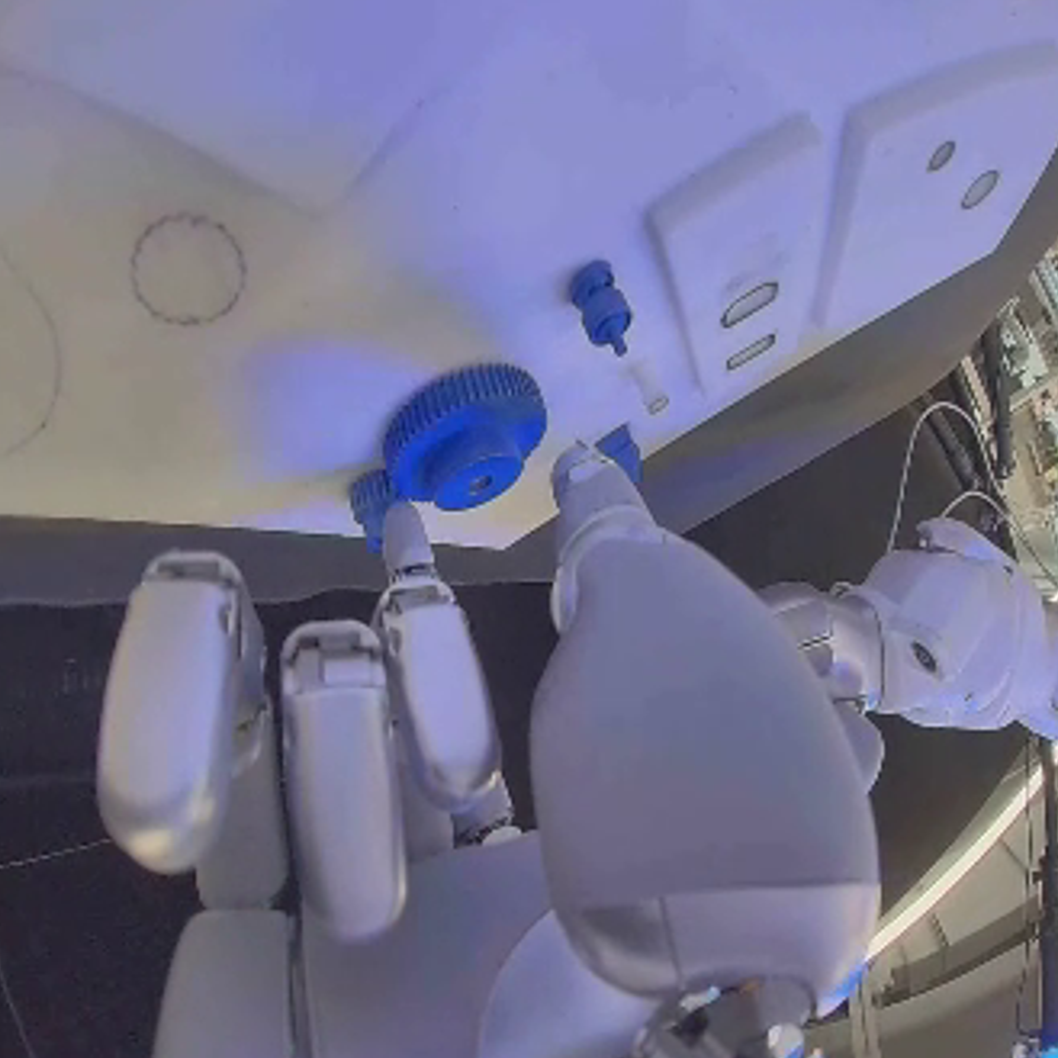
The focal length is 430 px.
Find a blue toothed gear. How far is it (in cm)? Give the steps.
Pixel: (458, 442)
Endpoints: (386, 465), (545, 412)
Size in pixels = √((545 - 386)² + (465 - 412)²) = 168 px
Actual size ≈ 5.7 cm
Distance from the camera = focal length × actual size / size in pixels = 430 × 5.7 / 168 = 14.6 cm
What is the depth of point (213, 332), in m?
0.08
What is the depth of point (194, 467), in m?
0.11
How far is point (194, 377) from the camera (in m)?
0.08
